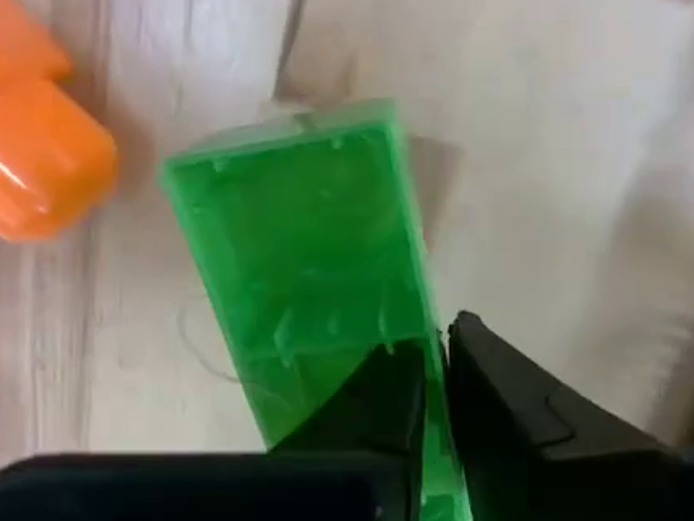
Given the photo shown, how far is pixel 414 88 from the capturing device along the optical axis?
0.376ft

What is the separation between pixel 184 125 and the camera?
0.377 ft

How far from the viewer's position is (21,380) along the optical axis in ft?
0.436

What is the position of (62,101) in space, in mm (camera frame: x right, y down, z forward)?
(-50, -28, 97)

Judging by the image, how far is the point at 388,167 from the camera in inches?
3.43

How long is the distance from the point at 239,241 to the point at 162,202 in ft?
0.121

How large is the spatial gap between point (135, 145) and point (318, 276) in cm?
5.3

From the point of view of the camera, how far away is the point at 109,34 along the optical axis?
0.108 metres

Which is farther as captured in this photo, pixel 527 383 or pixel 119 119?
pixel 119 119

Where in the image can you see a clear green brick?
(308, 252)

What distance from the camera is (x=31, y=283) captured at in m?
0.125

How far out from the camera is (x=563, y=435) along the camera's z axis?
0.194 feet

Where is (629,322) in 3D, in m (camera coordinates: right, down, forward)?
(0.078, 0.017, 0.138)

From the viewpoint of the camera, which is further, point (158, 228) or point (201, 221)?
point (158, 228)

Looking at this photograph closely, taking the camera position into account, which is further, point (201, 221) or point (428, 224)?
point (428, 224)

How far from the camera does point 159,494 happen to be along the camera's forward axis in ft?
0.115

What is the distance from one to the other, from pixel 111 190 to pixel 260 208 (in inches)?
1.83

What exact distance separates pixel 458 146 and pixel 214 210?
0.059 meters
